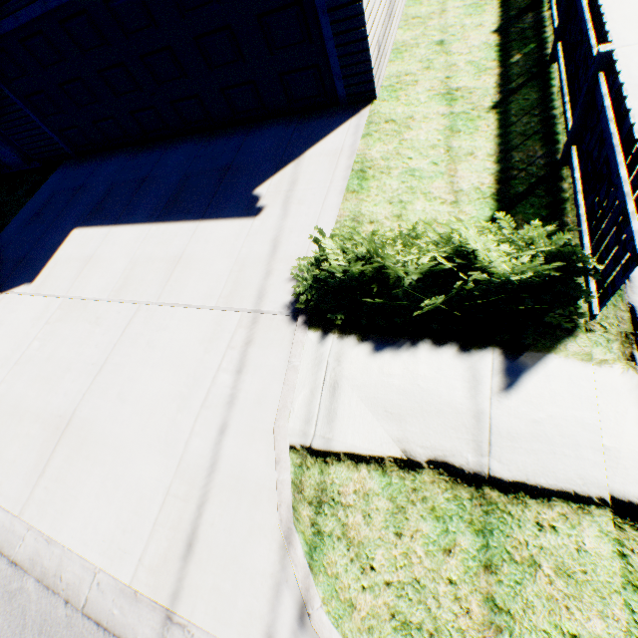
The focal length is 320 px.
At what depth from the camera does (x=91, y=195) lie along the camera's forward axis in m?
8.27

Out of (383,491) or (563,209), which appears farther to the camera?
(563,209)

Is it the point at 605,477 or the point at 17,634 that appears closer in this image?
the point at 605,477

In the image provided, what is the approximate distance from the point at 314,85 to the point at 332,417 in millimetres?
6506

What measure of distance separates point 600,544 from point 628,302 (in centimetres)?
216

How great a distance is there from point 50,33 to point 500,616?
1178 cm

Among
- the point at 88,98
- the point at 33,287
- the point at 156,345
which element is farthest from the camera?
the point at 88,98

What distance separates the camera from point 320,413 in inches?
136

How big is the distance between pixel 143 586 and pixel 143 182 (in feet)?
25.9

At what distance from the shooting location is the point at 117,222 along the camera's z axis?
714cm

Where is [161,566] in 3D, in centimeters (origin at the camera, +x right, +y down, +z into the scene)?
(-160, 252, 325)

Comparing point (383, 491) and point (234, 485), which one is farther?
point (234, 485)

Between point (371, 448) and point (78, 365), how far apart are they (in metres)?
4.85

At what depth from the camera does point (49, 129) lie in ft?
30.3

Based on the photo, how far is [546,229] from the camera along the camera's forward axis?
311 cm

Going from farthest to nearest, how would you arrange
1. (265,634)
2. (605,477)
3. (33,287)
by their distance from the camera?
(33,287), (265,634), (605,477)

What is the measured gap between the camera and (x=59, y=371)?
5191 millimetres

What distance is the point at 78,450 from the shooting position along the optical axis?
4289mm

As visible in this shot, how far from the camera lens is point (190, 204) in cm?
655

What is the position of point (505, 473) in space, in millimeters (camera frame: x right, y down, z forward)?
(1587, 1308, 2709)

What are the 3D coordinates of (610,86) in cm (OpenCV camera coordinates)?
(279, -222, 305)

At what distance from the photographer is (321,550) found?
112 inches

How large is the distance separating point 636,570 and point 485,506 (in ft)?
3.11
